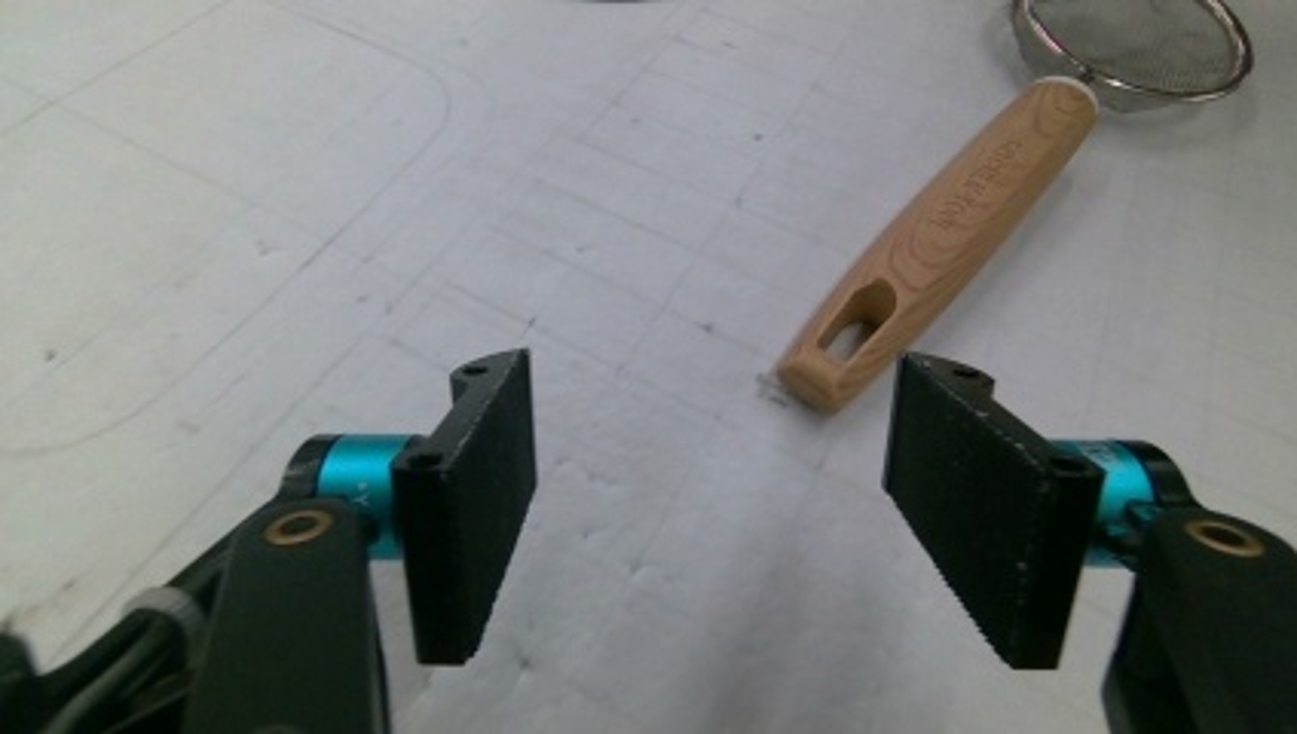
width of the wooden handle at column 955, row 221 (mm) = 22
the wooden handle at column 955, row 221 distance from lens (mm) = 151
